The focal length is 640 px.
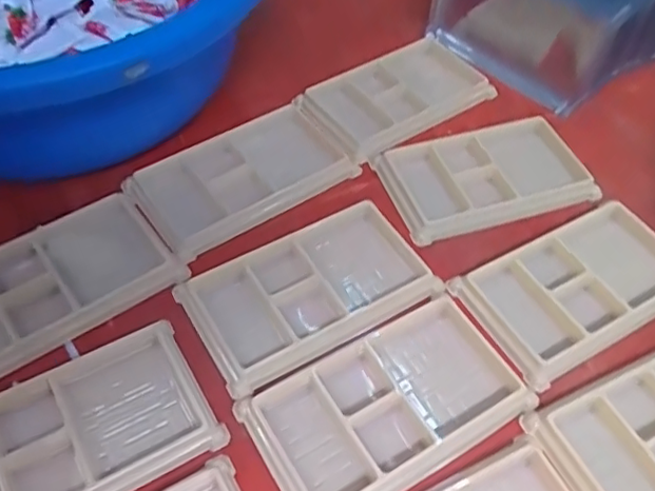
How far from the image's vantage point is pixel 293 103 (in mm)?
469

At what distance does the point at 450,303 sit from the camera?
0.370m

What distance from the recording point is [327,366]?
34.6 centimetres

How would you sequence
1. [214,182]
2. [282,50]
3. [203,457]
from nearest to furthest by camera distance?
1. [203,457]
2. [214,182]
3. [282,50]

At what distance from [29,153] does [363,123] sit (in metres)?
0.216

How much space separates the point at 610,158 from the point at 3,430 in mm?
424

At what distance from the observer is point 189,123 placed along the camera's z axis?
0.446 meters

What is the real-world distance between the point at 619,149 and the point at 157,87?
0.336m

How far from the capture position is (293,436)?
12.76 inches

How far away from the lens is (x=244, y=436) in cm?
32.6

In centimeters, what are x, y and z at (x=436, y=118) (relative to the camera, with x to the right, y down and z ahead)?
(8.0, -9.3, 47.0)

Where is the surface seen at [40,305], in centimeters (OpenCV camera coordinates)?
(-16.5, 3.4, 36.9)

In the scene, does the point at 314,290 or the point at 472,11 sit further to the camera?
the point at 472,11

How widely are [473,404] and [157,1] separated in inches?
16.47

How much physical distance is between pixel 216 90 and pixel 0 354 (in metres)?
0.215

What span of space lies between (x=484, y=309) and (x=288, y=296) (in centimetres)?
12.0

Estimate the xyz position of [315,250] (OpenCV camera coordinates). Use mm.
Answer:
(-7, 3, 398)

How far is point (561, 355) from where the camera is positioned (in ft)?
1.144

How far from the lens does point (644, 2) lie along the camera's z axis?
0.458 metres

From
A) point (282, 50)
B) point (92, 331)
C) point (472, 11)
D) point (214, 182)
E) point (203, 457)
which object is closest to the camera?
point (203, 457)

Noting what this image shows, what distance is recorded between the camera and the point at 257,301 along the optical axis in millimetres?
366

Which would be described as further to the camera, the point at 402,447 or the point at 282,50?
the point at 282,50

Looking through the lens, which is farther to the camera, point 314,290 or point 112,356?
point 314,290
